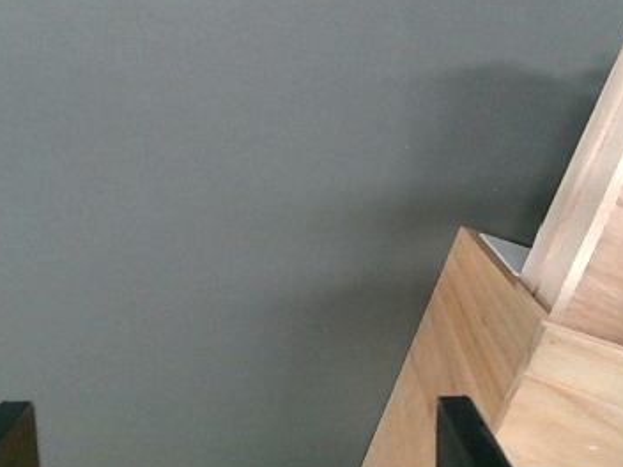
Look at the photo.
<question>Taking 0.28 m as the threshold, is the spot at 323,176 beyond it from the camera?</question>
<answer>yes</answer>
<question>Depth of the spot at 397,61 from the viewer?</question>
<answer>0.56 m, roughly.</answer>
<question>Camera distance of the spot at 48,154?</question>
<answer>0.58 m or so.</answer>
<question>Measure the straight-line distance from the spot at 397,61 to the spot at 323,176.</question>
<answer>The distance is about 0.11 m.</answer>
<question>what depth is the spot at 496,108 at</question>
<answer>0.57 m or so.</answer>
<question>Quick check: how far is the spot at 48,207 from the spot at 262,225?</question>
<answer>I get 0.19 m.</answer>
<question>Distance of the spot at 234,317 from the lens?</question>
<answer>About 0.63 m from the camera.</answer>
